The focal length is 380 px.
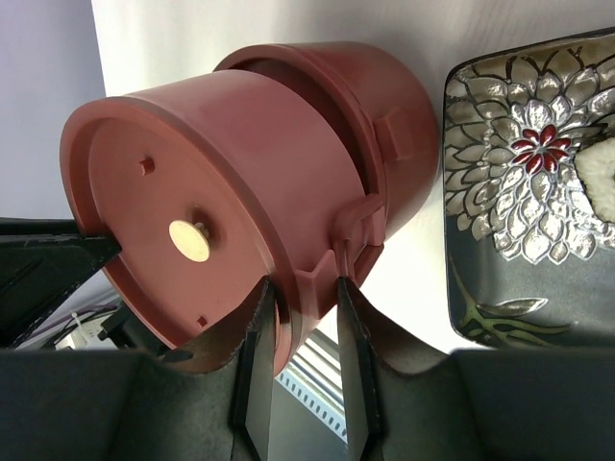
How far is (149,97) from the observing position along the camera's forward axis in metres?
0.13

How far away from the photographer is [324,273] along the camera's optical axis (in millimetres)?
137

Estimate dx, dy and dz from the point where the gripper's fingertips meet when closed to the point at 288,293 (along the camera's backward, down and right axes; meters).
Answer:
(0.015, 0.002, -0.006)

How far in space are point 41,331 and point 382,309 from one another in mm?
646

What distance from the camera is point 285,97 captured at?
15.4cm

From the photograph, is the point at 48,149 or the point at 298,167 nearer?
the point at 298,167

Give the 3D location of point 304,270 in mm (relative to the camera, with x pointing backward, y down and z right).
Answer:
(-136, 13, -3)

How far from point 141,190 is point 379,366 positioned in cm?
15.8

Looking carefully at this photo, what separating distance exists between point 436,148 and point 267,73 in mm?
112

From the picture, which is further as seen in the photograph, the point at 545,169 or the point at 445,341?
the point at 445,341

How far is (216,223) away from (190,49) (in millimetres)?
292

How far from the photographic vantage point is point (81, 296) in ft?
2.34

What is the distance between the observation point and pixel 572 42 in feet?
0.57

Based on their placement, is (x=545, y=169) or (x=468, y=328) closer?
(x=545, y=169)

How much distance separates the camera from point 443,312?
310 mm

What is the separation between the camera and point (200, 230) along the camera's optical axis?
162 mm

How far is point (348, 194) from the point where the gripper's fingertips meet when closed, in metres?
0.04

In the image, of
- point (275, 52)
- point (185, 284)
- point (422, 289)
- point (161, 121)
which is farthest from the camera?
point (422, 289)

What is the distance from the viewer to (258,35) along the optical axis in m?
0.31

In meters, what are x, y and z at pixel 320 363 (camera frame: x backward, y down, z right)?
(-0.452, 0.155, 0.011)

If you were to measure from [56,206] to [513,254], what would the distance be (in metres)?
0.66

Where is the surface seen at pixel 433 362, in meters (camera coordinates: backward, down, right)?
(-0.067, 0.023, 0.022)

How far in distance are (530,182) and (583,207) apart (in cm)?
3.0

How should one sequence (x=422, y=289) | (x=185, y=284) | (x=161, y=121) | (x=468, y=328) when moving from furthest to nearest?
1. (x=422, y=289)
2. (x=468, y=328)
3. (x=185, y=284)
4. (x=161, y=121)

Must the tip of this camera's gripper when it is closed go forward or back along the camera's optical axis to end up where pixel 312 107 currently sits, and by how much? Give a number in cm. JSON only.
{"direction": "forward", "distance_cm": 2.1}

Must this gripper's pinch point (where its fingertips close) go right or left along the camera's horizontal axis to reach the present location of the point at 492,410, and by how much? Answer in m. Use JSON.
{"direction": "right", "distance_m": 0.017}

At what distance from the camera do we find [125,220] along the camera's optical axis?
20.5 cm
